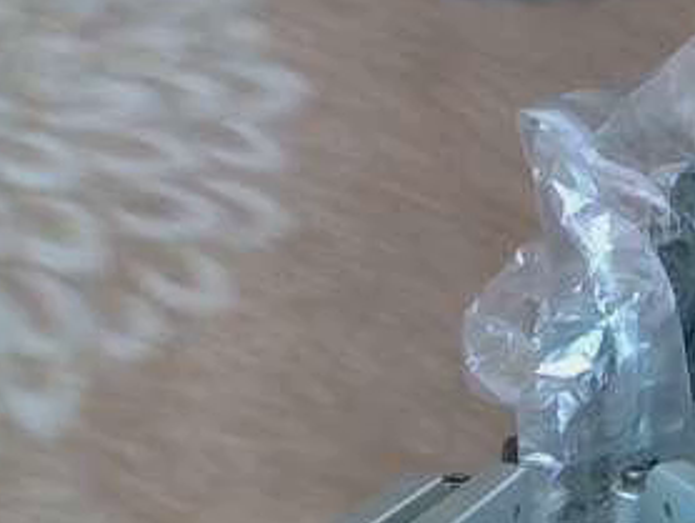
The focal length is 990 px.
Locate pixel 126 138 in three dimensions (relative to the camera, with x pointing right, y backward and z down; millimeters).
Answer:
(-126, -604, -72)

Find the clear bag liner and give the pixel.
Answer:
[586,314]

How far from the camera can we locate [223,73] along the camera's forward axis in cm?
63.0

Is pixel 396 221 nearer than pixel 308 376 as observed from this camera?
No

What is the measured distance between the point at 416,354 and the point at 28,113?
272 mm

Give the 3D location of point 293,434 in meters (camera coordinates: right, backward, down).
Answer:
(-0.025, -0.509, 0.086)

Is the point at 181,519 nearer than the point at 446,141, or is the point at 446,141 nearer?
the point at 181,519

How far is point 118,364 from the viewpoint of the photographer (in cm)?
53.0

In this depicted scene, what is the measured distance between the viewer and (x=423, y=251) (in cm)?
56.4

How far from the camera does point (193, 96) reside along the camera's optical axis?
0.621 m

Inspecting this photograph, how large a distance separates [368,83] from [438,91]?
0.044 m

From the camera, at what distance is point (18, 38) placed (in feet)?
2.110

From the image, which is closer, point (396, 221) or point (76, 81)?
point (396, 221)

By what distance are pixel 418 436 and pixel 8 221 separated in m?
0.253

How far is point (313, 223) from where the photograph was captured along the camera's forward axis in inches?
22.56

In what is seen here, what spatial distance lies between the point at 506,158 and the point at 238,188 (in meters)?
0.159

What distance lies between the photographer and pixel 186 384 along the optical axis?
523 millimetres

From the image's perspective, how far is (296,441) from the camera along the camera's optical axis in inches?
19.96
